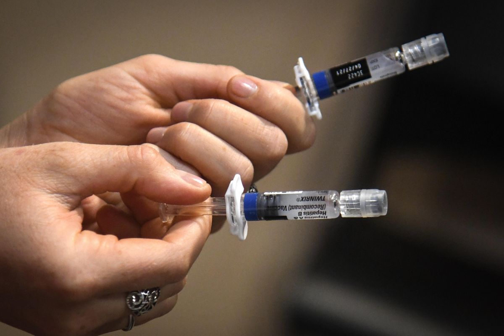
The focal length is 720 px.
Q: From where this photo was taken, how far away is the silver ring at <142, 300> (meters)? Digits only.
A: 0.225
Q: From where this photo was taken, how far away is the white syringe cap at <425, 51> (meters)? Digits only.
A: 0.261
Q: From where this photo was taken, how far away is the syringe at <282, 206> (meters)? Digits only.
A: 0.236
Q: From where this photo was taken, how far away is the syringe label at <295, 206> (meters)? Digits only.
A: 0.236
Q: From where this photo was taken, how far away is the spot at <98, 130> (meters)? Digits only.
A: 0.292
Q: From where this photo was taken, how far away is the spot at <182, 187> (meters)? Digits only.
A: 0.230
